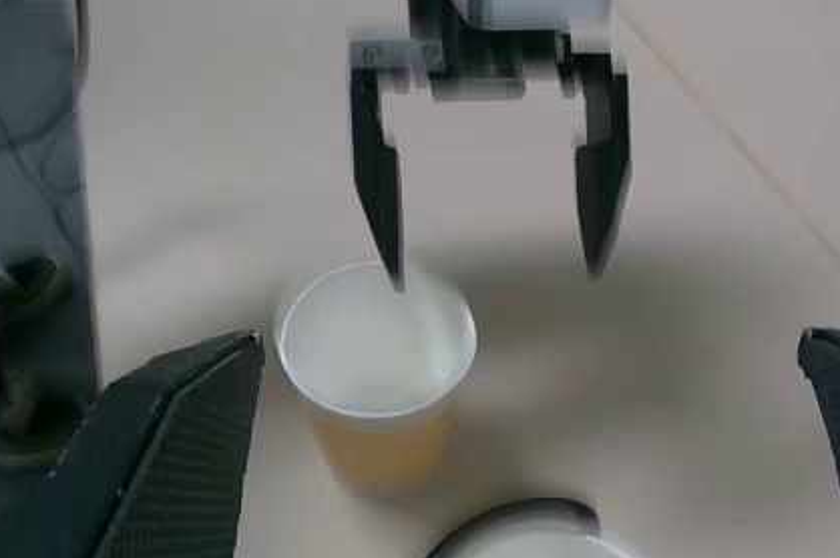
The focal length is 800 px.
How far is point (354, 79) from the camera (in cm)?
26.5
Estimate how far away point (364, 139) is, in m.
0.27
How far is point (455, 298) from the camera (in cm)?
31.0
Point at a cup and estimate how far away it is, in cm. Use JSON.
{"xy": [374, 358], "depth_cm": 35.0}
